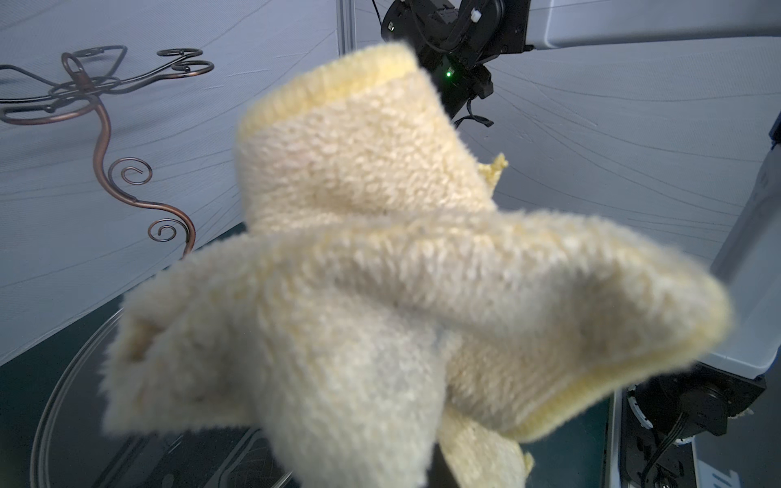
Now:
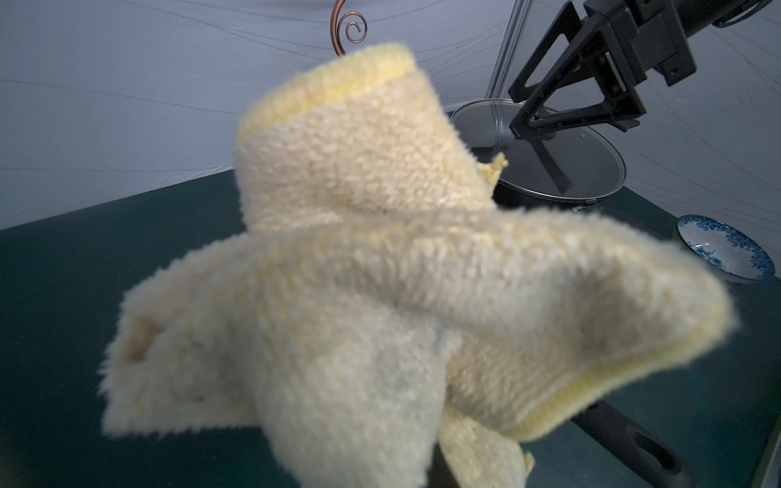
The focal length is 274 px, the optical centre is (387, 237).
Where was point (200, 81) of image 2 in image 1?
out of view
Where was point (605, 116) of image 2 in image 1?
moved
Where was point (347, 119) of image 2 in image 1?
moved
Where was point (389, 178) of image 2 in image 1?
moved
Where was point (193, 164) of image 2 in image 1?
out of view
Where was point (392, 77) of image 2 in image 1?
moved
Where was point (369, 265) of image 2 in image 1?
moved
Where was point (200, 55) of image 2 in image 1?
out of view
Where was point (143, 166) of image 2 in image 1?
out of view
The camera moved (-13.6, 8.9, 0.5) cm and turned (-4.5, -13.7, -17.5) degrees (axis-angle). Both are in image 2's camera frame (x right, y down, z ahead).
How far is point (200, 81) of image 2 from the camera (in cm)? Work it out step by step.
In image 1: out of view, so can't triangulate
Depth ≈ 42.5 cm
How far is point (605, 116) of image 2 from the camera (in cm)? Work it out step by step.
In image 1: it moved, so can't triangulate
Depth ≈ 20.8 cm
